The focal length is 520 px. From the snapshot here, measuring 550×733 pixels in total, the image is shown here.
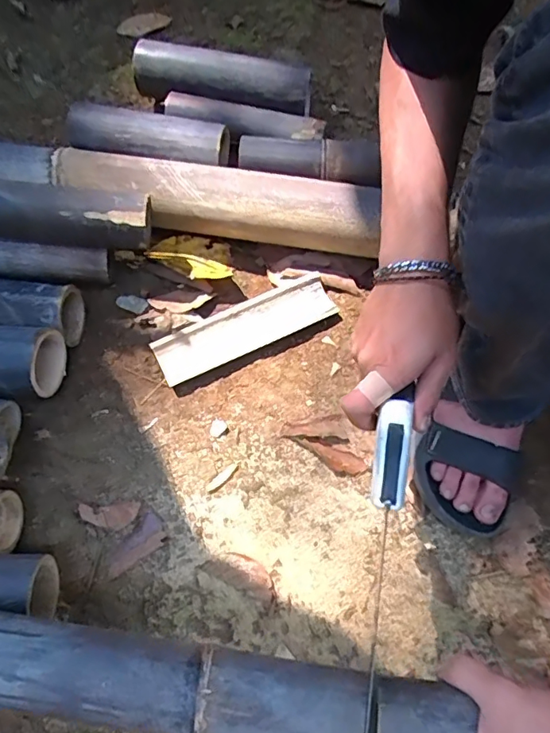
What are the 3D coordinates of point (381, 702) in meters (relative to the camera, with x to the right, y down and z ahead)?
(0.067, 0.210, 0.323)

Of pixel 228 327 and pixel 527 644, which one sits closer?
pixel 527 644

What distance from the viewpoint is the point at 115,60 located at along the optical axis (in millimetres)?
845

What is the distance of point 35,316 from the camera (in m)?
0.60

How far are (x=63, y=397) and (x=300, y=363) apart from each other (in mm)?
286

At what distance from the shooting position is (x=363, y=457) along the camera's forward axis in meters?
0.58

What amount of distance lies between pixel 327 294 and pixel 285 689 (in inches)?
18.12

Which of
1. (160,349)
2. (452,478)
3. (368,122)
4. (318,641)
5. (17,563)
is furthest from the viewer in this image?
(368,122)

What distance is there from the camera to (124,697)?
1.075 ft

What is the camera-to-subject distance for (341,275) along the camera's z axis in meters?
0.68

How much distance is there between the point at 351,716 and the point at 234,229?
531 mm

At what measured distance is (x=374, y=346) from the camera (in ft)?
1.28

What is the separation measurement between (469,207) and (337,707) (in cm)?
31.4

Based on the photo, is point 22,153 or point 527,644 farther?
point 22,153

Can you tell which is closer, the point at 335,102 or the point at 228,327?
the point at 228,327

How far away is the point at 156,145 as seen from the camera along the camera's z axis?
0.70m

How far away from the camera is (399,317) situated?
1.273ft

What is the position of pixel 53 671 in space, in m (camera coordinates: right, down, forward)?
(-0.143, 0.198, 0.335)

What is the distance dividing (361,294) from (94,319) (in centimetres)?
35.4

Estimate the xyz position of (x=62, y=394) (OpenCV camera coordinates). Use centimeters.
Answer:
(-25.1, 3.3, 61.1)

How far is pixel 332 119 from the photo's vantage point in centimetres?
78.8

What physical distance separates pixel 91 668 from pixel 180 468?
0.25m

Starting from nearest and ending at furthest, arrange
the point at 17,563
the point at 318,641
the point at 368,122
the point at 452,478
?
1. the point at 17,563
2. the point at 318,641
3. the point at 452,478
4. the point at 368,122
